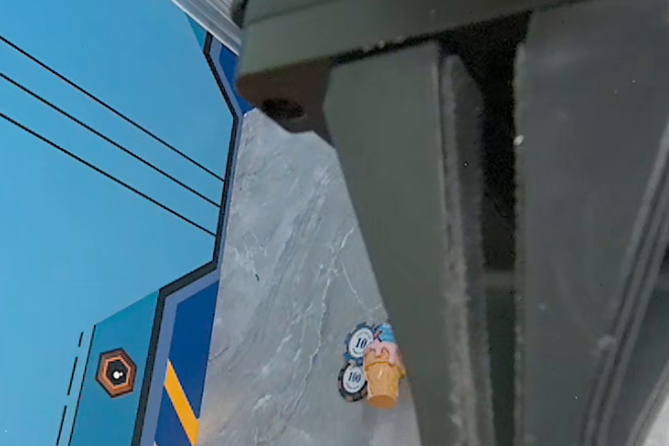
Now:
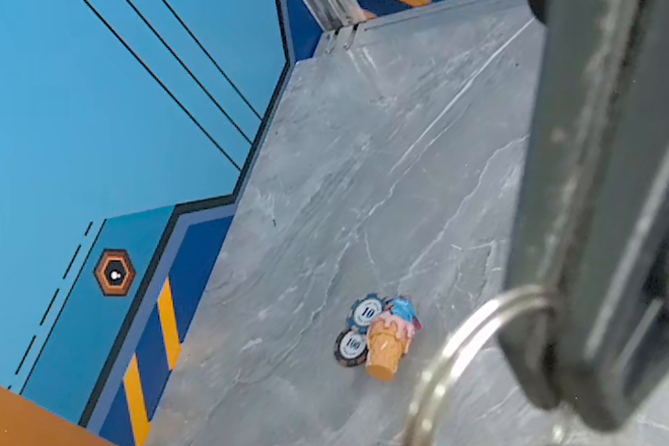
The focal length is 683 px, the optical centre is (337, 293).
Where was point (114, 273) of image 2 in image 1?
[115, 373]
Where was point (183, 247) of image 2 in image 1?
[177, 327]
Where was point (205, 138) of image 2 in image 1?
[171, 215]
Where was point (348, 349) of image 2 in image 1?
[350, 383]
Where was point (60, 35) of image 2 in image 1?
[8, 168]
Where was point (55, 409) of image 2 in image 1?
out of view
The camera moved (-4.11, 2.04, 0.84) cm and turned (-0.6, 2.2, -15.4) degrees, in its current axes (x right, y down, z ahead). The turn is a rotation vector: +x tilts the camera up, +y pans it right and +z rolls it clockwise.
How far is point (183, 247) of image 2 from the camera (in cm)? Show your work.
In image 1: (177, 327)
Lens distortion: small
With the camera's turn undone = (177, 327) rotated by (0.6, -2.2, 15.4) degrees = (147, 273)
Disparity in x = 147 - 183 = -36 px
Pixels from centre = 147 - 337 = -190 px
Depth = (focal length * move right - pixels from centre * move ahead) / disparity = (683 * (-4.11) - (-190) * 0.84) / (-36) = (-2807.13 - (-159.6)) / (-36) = -2647.53 / (-36) = 73.5 cm
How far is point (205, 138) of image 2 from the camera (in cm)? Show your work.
In image 1: (171, 215)
Lens distortion: small, but non-square pixels can throw off triangulation
Depth ~ 76.2 cm
